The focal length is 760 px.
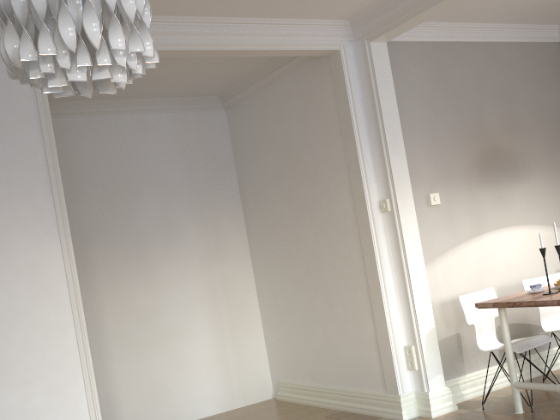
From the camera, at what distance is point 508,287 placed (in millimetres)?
5781

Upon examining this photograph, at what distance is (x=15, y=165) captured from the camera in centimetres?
423

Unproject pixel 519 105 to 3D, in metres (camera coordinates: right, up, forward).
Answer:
(1.94, 0.85, 6.09)

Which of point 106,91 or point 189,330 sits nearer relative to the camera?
point 106,91

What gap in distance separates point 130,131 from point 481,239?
308 centimetres

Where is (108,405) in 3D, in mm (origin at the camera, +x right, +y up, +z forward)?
(-1385, -1588, 6223)

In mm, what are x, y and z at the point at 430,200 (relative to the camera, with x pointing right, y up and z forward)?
(1096, 73, 5500)

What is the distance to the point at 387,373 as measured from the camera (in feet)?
17.3

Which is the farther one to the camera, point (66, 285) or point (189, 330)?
point (189, 330)

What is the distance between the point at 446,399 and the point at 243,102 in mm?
3129

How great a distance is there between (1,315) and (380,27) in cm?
296

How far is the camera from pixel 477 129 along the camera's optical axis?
584 centimetres

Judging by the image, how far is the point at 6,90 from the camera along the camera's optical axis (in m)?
4.27

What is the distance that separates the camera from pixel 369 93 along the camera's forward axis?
5323 millimetres

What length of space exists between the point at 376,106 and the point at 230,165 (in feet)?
6.92

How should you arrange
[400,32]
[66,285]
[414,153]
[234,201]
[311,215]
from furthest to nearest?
[234,201] → [311,215] → [414,153] → [400,32] → [66,285]

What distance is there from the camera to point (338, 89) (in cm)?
541

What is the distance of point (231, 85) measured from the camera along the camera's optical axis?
21.8ft

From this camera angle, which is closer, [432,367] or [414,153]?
[432,367]

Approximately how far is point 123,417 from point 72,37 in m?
5.06

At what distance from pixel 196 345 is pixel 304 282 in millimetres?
1191

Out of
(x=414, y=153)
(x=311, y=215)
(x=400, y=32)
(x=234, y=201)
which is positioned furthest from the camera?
(x=234, y=201)

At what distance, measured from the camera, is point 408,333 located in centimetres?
523
